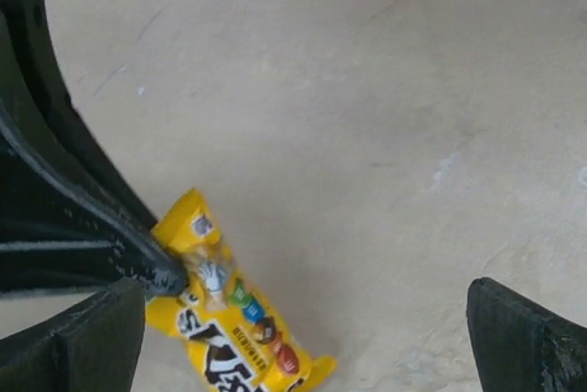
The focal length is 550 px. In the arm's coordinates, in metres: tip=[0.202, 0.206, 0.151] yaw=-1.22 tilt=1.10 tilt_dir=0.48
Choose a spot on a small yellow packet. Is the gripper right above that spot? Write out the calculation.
Small yellow packet: pixel (258, 369)
Where the gripper would land: (377, 311)
Gap right in the picture ≈ -0.044 m
Gap up in the picture ≈ -0.027 m
Picture right, in the arm's axes = (cos(yaw), sin(yaw)) = (cos(-1.22), sin(-1.22)) = (0.344, -0.939)
Picture up, in the arm's axes = (-sin(yaw), cos(yaw)) = (0.939, 0.344)
Move = gap right * picture right + gap up * picture up = -0.044 * (0.344, -0.939) + (-0.027) * (0.939, 0.344) = (-0.040, 0.032) m
Goal = tip + move = (0.202, 0.206) + (-0.040, 0.032) = (0.162, 0.238) m
Distance to move = sqrt((-0.040)^2 + 0.032^2) = 0.051 m
Lined up (within 0.02 m)? 0.051 >= 0.02, so no
